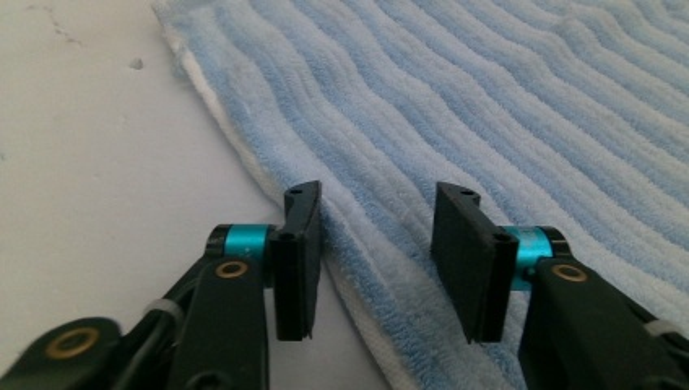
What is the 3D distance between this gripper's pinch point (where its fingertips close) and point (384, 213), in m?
0.007

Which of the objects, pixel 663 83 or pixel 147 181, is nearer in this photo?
pixel 147 181

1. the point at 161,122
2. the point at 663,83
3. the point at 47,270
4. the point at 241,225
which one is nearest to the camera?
the point at 241,225

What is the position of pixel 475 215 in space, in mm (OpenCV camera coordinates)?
(29, 4, 78)

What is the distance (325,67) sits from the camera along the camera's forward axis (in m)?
0.155

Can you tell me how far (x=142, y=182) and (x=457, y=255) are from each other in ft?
0.343

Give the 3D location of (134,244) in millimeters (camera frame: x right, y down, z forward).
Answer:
(-65, 15, 109)

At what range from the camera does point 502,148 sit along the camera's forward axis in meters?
0.136

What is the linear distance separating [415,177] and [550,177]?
0.051 m

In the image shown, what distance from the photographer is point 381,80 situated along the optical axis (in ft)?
0.501

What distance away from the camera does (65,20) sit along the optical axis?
16.3 cm

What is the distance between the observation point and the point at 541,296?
0.213 feet

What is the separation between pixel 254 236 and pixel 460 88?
0.383 feet

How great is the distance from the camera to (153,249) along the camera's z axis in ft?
0.355

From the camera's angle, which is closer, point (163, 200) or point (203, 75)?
point (163, 200)

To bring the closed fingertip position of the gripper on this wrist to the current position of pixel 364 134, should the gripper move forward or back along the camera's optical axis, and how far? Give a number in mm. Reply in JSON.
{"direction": "forward", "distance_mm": 23}

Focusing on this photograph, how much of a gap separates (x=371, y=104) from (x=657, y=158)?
11.5cm

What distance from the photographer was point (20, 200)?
11.4cm

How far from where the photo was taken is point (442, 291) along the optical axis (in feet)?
0.298

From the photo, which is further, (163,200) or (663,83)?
(663,83)

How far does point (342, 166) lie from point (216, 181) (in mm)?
44

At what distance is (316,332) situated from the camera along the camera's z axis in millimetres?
98

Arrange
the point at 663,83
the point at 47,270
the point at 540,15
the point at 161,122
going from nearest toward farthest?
the point at 47,270
the point at 161,122
the point at 663,83
the point at 540,15

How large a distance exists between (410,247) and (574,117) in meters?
0.100

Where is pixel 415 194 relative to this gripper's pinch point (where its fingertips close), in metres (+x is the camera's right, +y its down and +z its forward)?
(0.015, -0.008, 0.010)

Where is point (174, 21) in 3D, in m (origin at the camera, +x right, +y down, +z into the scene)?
(-0.081, -0.082, 0.166)

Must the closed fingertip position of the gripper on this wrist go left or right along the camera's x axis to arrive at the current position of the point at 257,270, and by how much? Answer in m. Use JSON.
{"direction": "left", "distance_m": 0.026}
